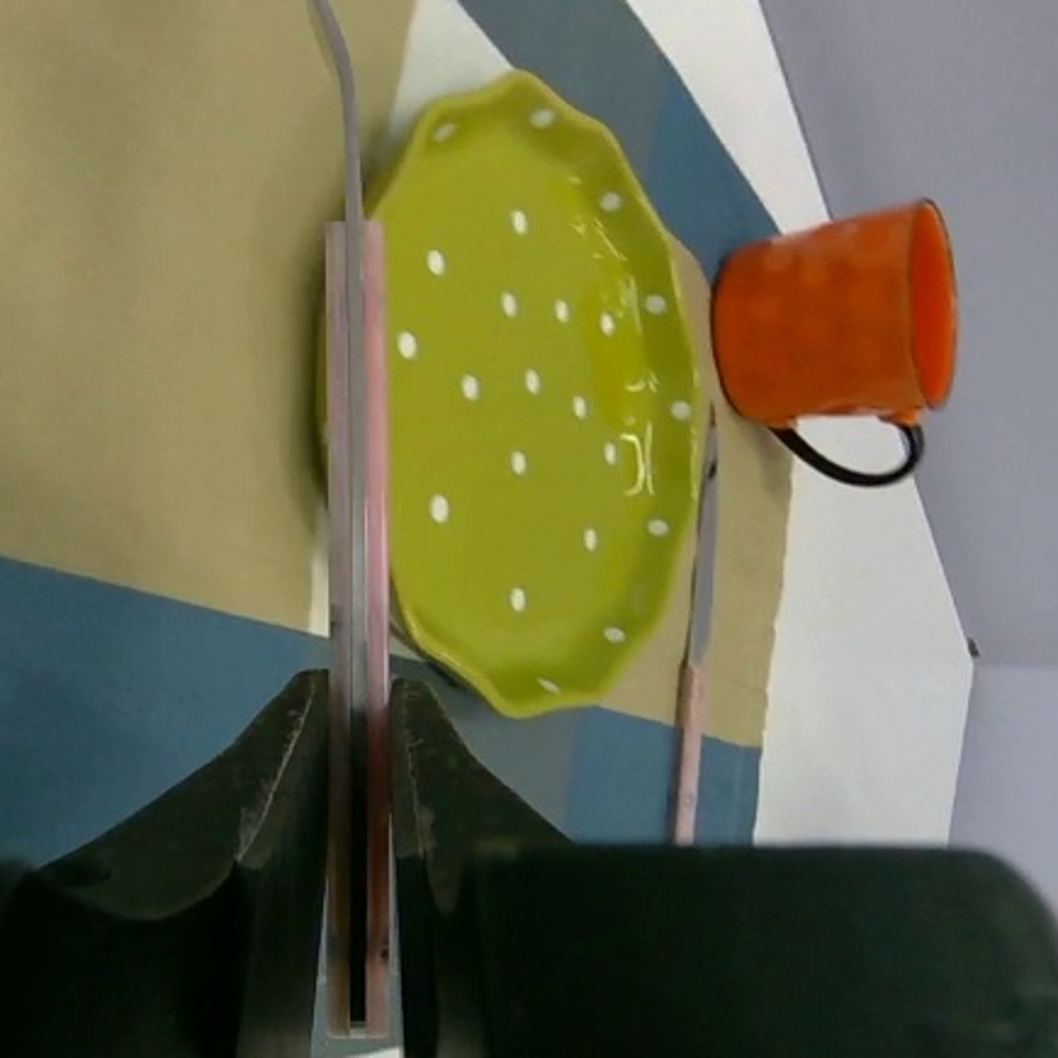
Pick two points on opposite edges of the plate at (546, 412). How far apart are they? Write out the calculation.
True size ≈ 19.2 cm
Edge pixels: (523, 73), (560, 707)
Size in the image = √((560 − 523)² + (707 − 73)²) = 635 px
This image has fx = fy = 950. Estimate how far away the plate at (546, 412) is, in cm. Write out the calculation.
Distance from the camera = focal length × true size ÷ size in the image = 950 × 19.2 ÷ 635 = 28.7 cm
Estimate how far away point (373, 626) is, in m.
0.129
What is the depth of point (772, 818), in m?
0.497
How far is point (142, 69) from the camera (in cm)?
20.5
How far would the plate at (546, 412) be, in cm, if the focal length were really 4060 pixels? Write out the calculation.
Distance from the camera = focal length × true size ÷ size in the image = 4060 × 19.2 ÷ 635 = 122.8 cm
